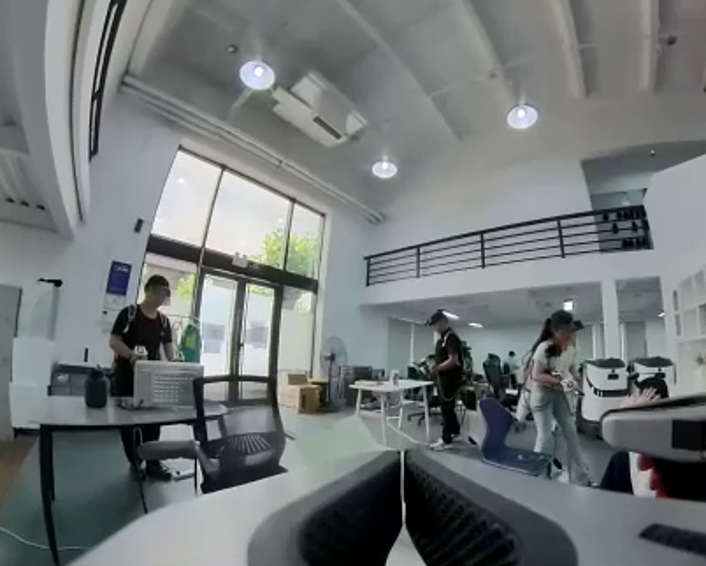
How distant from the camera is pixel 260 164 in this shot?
5665 mm

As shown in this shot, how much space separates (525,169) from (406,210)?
3242 millimetres

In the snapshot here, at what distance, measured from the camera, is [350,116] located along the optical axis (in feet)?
16.818

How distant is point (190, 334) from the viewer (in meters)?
4.139

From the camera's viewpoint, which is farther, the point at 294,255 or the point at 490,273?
the point at 294,255

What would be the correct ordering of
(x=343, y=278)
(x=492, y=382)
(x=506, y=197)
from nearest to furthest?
(x=492, y=382) < (x=506, y=197) < (x=343, y=278)

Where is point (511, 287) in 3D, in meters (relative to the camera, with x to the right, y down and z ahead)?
(3.227, 0.026, 4.856)

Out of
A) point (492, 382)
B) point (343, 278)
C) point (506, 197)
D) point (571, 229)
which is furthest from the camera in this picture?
point (343, 278)

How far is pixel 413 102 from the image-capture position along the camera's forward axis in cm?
529.8

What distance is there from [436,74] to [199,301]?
630.8 cm

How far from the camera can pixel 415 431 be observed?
12.172 feet

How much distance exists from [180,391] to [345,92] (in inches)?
236.79

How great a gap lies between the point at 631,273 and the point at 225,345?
25.611ft

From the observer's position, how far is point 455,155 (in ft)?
21.089

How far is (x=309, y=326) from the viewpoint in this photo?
641.1cm

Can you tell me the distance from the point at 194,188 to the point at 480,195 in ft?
20.080

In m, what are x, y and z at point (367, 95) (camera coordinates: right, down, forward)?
(0.198, -4.026, 5.245)

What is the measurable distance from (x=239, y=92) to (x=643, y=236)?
8391 millimetres

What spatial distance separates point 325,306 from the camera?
6.451 m

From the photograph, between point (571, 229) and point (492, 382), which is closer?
point (492, 382)

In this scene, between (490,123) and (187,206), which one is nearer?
(187,206)

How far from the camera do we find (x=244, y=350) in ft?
17.126

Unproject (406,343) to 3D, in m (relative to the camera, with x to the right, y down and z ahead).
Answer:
(1.780, 2.036, 8.673)
